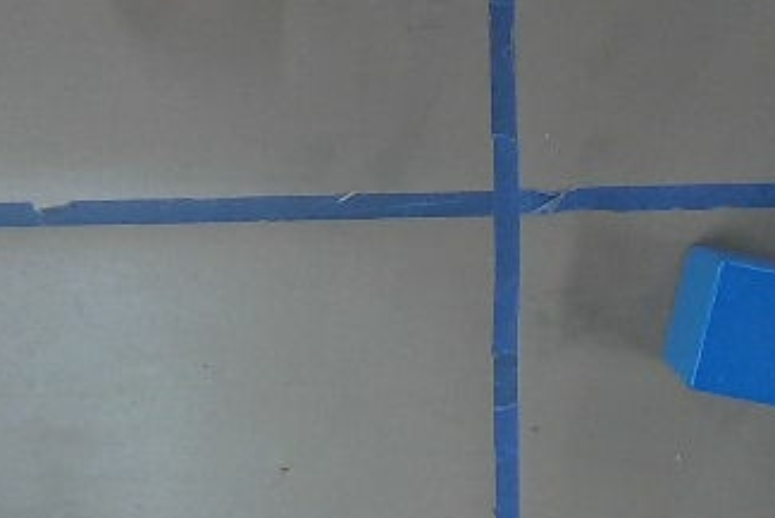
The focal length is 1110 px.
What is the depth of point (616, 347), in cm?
45.2
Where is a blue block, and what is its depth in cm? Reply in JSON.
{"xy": [754, 325], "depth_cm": 40.0}
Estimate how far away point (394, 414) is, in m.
0.459
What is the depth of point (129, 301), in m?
0.451
